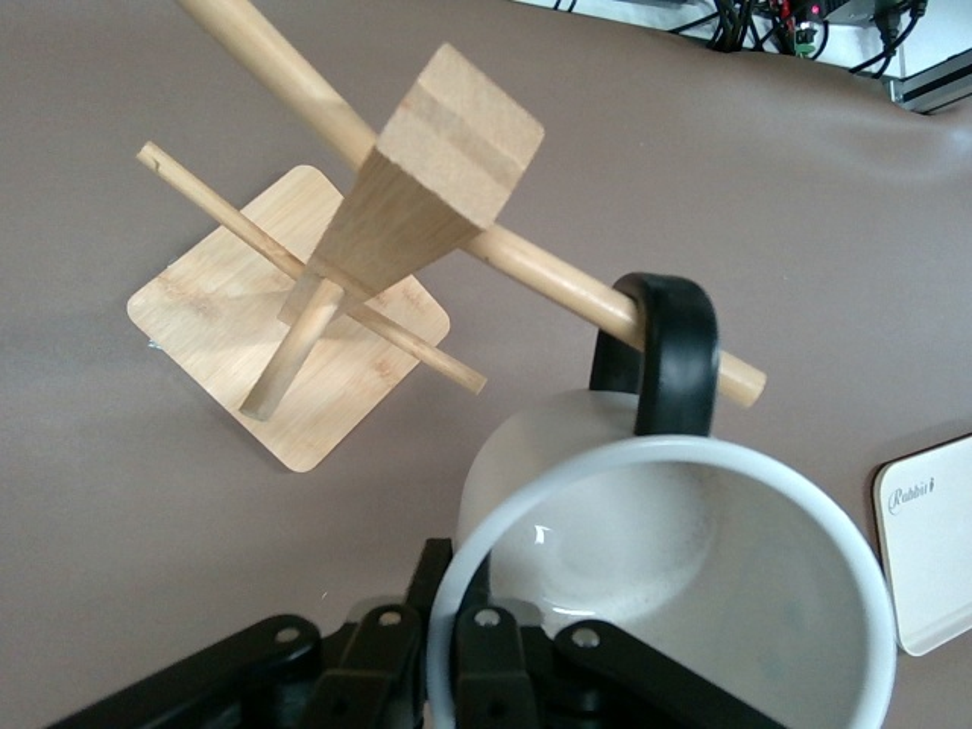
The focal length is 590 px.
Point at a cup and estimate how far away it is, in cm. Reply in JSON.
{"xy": [670, 535], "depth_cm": 17.3}
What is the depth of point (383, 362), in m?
0.438
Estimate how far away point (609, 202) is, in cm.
53.1
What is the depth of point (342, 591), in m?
0.425
